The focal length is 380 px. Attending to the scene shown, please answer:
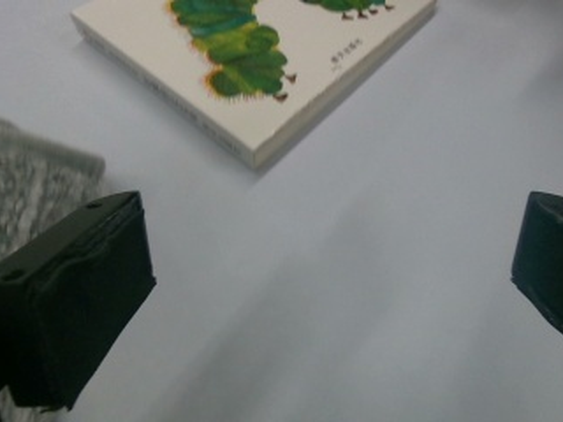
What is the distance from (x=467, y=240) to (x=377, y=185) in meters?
0.047

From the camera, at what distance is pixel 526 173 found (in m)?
0.184

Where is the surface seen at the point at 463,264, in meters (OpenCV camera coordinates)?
(0.080, 0.023, 0.161)

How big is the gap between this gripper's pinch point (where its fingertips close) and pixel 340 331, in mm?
66

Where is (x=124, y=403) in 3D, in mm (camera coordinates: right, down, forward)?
(-54, 67, 135)

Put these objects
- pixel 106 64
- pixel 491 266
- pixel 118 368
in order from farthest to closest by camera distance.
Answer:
pixel 106 64 → pixel 491 266 → pixel 118 368

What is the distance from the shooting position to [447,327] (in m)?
0.149

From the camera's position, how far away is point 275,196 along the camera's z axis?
0.174 metres

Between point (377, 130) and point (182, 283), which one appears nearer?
point (182, 283)

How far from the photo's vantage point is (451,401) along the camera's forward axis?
137 millimetres

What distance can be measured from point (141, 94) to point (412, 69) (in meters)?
0.149

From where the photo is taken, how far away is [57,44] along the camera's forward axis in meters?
0.212

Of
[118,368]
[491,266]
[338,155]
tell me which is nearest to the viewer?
[118,368]

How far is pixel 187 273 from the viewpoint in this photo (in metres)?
0.156

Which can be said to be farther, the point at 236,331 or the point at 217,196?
the point at 217,196

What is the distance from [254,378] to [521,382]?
102 mm

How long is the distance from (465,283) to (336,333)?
60 millimetres

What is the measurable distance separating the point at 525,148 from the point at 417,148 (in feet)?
0.193

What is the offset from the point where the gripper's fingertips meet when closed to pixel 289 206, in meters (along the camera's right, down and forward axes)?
(-0.008, 0.003, 0.064)

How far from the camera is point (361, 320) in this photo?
15.0 cm

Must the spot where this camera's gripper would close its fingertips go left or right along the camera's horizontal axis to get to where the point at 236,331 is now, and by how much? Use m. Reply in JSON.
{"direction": "left", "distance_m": 0.029}

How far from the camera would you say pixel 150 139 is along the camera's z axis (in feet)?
0.609

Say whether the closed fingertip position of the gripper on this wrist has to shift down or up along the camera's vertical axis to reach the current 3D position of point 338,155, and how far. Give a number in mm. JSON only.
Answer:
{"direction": "up", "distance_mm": 22}

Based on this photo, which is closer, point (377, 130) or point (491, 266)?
point (491, 266)

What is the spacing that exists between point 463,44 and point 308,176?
139mm

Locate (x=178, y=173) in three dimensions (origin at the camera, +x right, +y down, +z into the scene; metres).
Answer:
(-0.046, -0.017, 0.178)

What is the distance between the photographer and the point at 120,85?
20.0cm
